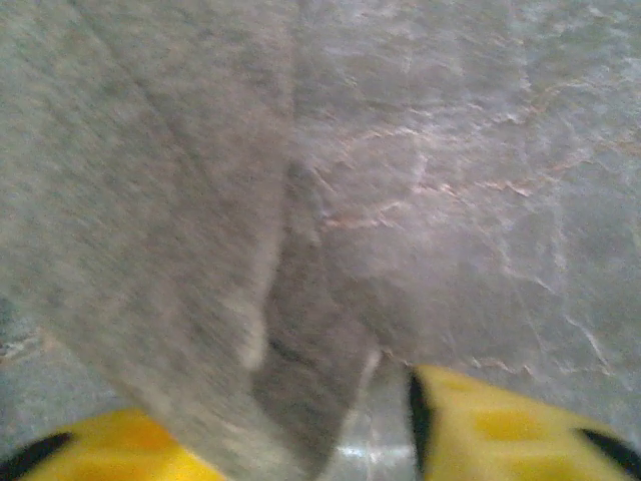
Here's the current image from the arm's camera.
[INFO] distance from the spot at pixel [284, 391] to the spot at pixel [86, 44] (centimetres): 10
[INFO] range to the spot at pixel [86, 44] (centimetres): 9
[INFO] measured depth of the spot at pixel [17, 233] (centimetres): 9
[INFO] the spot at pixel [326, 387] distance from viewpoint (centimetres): 11
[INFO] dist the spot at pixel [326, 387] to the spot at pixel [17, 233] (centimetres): 8
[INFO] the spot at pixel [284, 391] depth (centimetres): 10
